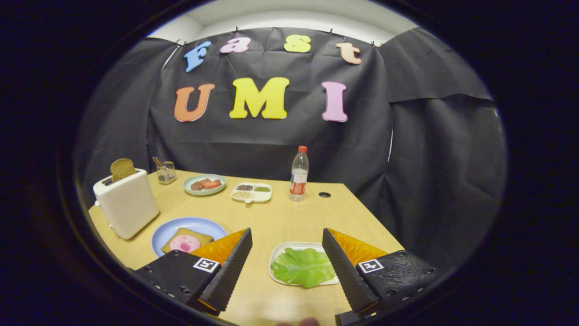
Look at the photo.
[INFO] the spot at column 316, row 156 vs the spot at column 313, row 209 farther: The spot at column 316, row 156.
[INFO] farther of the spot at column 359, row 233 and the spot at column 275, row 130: The spot at column 275, row 130.
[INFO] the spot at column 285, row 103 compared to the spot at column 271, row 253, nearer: The spot at column 271, row 253.
